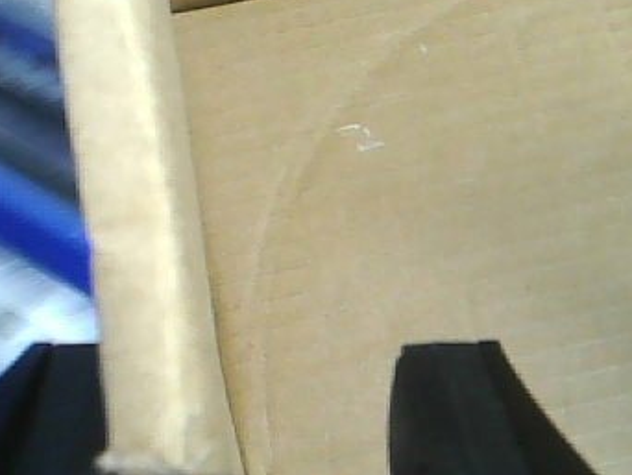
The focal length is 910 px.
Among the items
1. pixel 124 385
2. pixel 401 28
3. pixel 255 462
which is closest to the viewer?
pixel 124 385

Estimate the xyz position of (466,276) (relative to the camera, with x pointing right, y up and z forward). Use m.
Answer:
(0.045, -0.011, 0.283)

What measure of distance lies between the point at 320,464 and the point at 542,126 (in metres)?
0.128

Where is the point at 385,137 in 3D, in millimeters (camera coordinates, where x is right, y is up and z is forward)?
(23, 32, 296)

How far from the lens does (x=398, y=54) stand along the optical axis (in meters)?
0.305

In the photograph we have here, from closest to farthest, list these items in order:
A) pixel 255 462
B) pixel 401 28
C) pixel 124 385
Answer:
pixel 124 385 < pixel 255 462 < pixel 401 28

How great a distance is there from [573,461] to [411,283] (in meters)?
0.197

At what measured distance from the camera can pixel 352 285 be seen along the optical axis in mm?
283

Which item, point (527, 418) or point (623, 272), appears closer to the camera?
point (527, 418)

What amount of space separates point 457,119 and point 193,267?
208mm

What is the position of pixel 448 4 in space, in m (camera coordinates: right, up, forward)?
(0.046, 0.080, 0.311)

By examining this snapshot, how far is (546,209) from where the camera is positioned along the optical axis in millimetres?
293

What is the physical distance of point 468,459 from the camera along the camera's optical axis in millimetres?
86

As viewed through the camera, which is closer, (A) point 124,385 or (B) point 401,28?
(A) point 124,385

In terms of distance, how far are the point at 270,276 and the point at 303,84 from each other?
6.6 cm

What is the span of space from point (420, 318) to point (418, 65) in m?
0.086

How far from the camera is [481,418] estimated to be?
0.298ft

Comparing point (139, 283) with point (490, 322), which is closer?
point (139, 283)

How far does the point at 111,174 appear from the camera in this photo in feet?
0.332

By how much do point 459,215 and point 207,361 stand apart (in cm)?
19.9

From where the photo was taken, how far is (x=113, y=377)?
92 mm

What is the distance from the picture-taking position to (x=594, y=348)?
282 mm

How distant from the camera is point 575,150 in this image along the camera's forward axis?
30.0 centimetres
